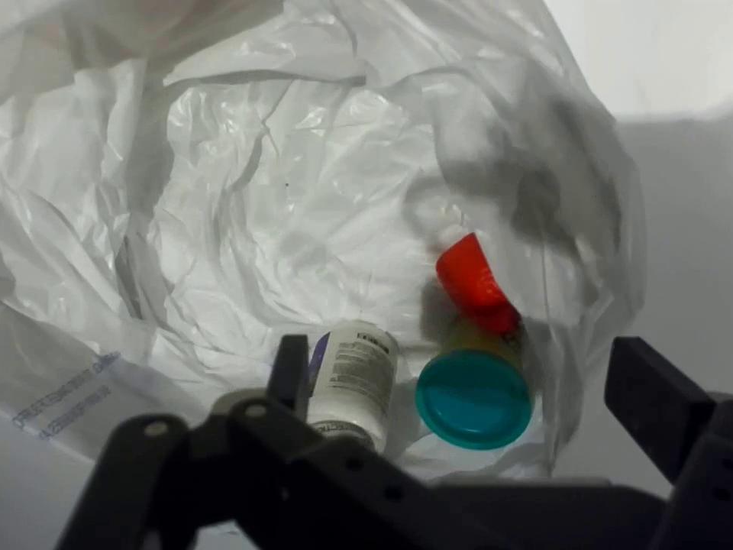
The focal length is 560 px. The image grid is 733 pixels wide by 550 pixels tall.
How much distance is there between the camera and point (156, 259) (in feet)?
1.063

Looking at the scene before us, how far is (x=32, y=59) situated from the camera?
234mm

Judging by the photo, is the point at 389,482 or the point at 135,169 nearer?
the point at 389,482

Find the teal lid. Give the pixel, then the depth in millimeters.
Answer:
(473, 401), 253 millimeters

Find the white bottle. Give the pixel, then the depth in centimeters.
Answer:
(355, 373), 27.5 centimeters

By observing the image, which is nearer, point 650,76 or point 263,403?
point 263,403

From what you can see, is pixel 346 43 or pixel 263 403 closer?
pixel 263 403

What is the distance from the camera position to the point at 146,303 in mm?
331

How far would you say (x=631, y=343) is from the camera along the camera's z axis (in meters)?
0.150

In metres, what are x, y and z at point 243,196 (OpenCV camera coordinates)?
(-0.064, -0.041, 0.289)

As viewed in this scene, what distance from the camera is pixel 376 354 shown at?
29.1 centimetres

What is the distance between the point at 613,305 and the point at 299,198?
0.154m

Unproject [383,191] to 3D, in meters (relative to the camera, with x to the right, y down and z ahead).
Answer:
(0.008, -0.041, 0.272)

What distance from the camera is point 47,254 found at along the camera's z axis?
0.922 ft

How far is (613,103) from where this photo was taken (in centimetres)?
23.5

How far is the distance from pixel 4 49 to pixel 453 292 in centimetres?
21.9

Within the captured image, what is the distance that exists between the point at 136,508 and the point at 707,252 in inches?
9.94

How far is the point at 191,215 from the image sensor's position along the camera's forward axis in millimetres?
301

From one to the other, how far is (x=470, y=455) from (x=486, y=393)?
0.186 ft
